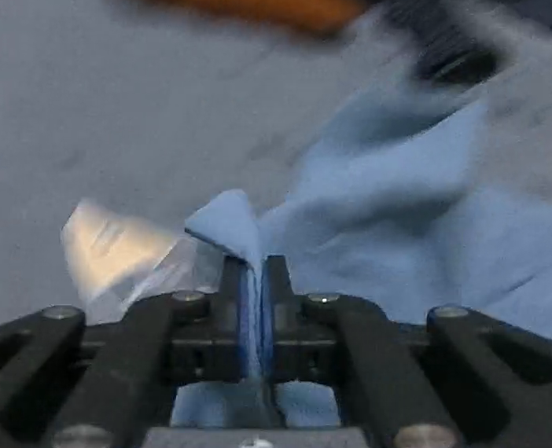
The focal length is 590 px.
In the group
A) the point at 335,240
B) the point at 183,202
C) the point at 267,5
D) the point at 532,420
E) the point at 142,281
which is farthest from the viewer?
the point at 267,5

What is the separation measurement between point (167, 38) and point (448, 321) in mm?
350

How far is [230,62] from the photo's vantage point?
0.382 metres

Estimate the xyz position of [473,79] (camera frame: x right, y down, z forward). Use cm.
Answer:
(14.9, -10.4, 41.0)

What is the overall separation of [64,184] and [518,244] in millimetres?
247

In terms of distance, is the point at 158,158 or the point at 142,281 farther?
the point at 158,158

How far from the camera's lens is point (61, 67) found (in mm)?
352

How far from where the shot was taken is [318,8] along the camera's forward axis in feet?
1.330

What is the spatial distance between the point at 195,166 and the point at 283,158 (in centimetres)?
5.0

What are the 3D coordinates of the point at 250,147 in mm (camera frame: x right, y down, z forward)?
(-15, -43, 330)

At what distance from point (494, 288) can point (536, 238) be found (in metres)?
0.053

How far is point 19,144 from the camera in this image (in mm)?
301

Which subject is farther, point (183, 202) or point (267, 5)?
point (267, 5)

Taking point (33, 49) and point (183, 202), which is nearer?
point (183, 202)

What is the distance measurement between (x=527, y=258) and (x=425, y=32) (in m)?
0.201

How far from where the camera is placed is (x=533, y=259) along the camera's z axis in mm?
303

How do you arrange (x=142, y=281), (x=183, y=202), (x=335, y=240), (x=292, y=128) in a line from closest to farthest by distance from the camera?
1. (x=335, y=240)
2. (x=142, y=281)
3. (x=183, y=202)
4. (x=292, y=128)

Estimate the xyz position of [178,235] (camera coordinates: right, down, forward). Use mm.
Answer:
(-47, 6, 279)

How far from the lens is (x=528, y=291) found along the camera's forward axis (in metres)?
0.291

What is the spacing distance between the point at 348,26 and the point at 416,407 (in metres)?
0.407

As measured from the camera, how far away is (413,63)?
40.5 cm

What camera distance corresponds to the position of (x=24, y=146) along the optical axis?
0.301 m

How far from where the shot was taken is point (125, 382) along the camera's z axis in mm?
75
